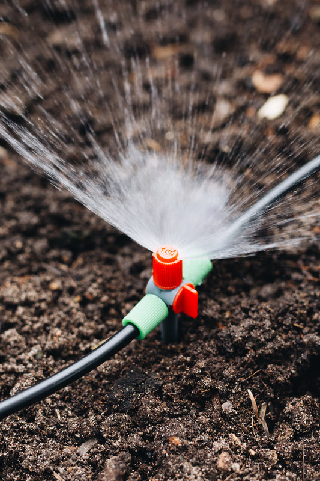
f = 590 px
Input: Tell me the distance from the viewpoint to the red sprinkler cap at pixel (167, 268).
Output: 0.252 m
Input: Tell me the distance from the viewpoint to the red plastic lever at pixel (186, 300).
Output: 0.261 m
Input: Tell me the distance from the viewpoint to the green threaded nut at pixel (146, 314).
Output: 0.254 m
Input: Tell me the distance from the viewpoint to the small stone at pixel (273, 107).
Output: 0.391 m
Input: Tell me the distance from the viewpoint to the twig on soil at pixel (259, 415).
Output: 0.265 m
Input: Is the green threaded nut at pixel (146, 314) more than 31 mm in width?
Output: Nope
